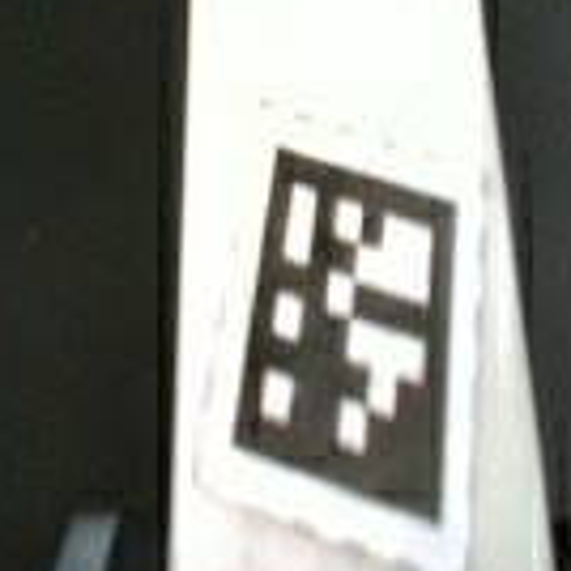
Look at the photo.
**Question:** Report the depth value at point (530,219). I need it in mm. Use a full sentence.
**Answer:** The estimated depth of point (530,219) from the camera is 107 mm.

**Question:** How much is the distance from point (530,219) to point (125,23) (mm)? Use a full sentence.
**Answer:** The real-world distance between point (530,219) and point (125,23) is approximately 75 mm.

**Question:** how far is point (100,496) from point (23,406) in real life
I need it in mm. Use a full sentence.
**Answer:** The 3D distance between point (23,406) and point (100,496) comes to 16 mm.

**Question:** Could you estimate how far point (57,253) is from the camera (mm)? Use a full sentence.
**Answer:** The distance between the lens and point (57,253) is 114 mm.

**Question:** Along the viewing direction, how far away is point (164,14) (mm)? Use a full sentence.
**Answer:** In camera coordinates, point (164,14) has a depth of 126 mm.

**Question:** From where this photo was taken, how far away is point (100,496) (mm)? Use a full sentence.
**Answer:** By my estimate, point (100,496) is 103 mm from the camera.

